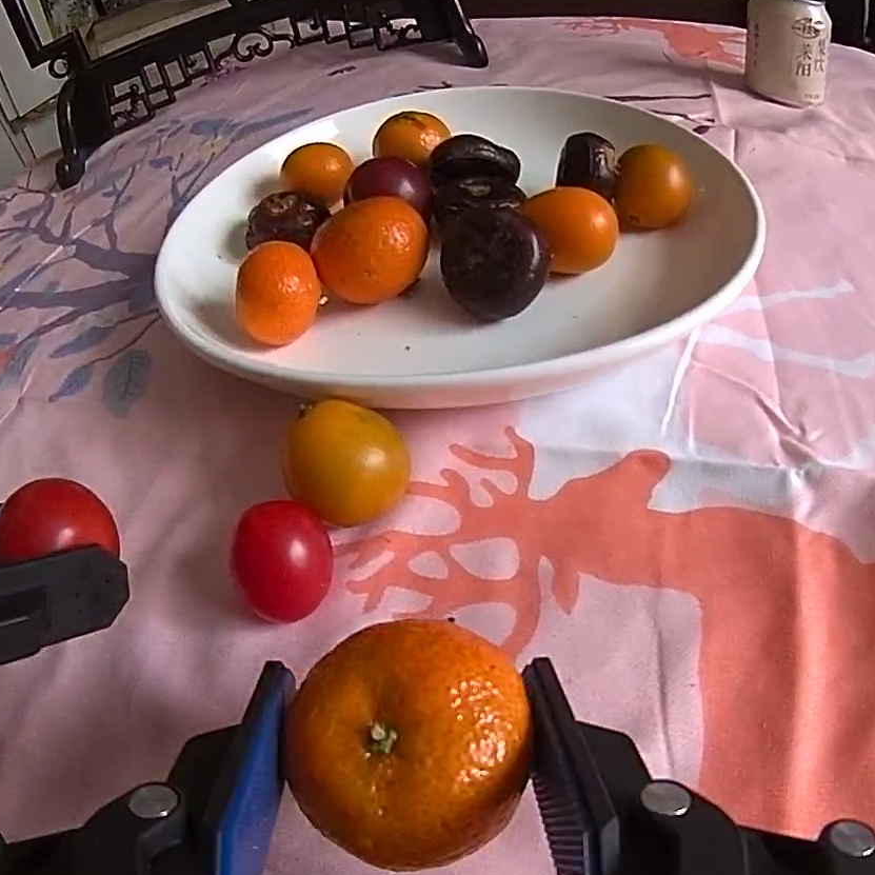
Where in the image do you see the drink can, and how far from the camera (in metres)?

(x=789, y=44), 0.31 metres

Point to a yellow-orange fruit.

(x=346, y=463)

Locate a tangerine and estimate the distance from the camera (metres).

(x=406, y=742), 0.09 metres

